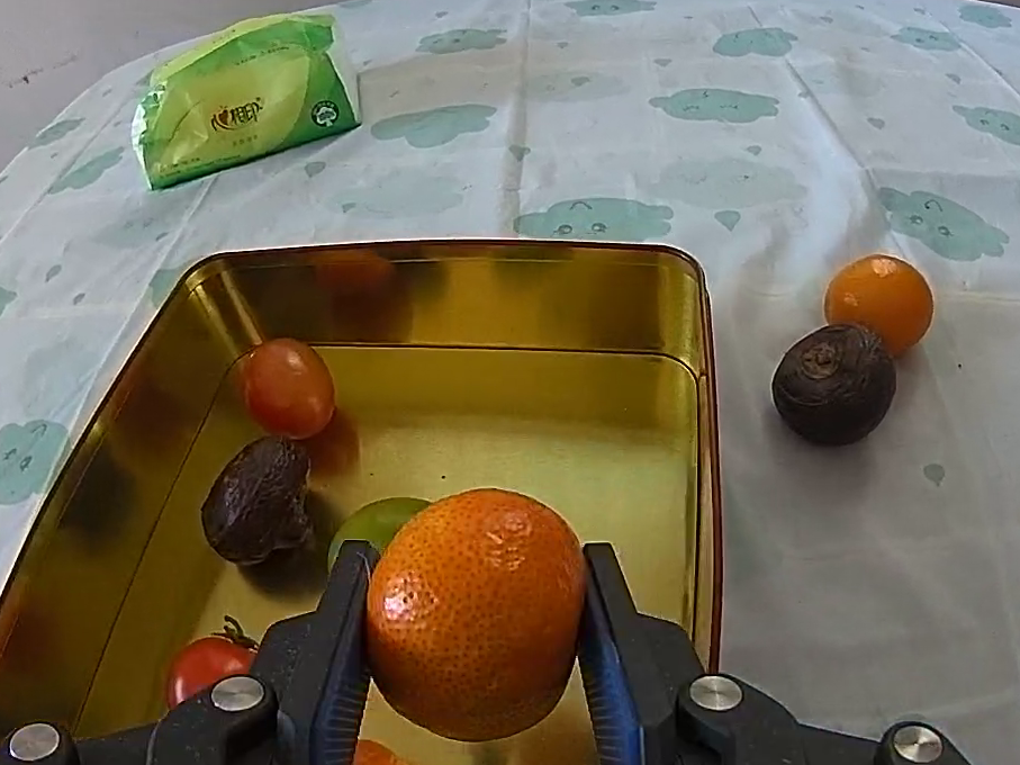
**Question:** Would tapping the orange-red tomato at x=289, y=387 from the left move it closer to the middle of the image?
**Answer:** yes

**Question:** If a background remover erased everything farther away than the nearer of the tangerine at x=478, y=612 and the orange-red tomato at x=289, y=387, would the tangerine at x=478, y=612 be erased?
**Answer:** no

**Question:** Which way would a fan aimed from the dark wrinkled fruit at x=259, y=511 at the tangerine at x=478, y=612 push the air, left or right as seen by the camera?
**Answer:** right

**Question:** Suppose a robot must pull the orange-red tomato at x=289, y=387, not push it, so it ends up further off-centre in the image. Which side of the orange-red tomato at x=289, y=387 should the gripper hold, right or left?
**Answer:** left

**Question:** To lose sight of the dark wrinkled fruit at x=259, y=511 as quickly as possible by panning, which way should the camera go, left or right?
**Answer:** right

**Question:** If the two were slid sideways, each keeping its distance from the camera, until they overlapped in the picture, which of the dark wrinkled fruit at x=259, y=511 or the tangerine at x=478, y=612 would be partly hidden?
**Answer:** the dark wrinkled fruit

